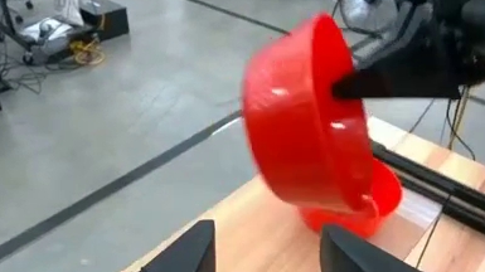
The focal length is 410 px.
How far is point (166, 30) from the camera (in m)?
3.479
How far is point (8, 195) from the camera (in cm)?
194.8
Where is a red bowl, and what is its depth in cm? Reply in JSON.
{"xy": [305, 126], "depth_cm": 22.6}
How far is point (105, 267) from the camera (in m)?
1.627
